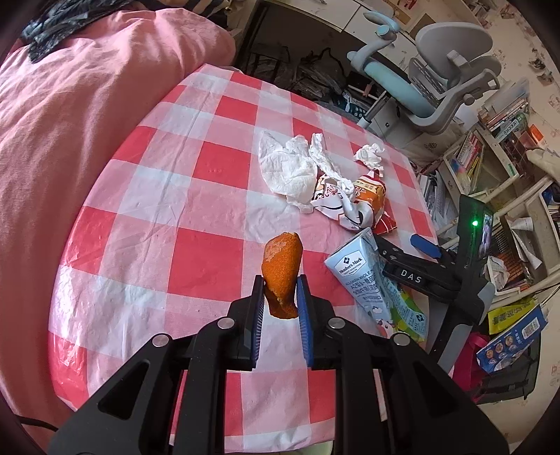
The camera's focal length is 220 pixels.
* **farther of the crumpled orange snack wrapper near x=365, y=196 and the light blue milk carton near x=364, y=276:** The crumpled orange snack wrapper.
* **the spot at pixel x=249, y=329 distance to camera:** 78 mm.
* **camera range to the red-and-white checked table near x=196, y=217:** 171 mm.
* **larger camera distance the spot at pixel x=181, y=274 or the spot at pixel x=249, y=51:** The spot at pixel x=249, y=51.
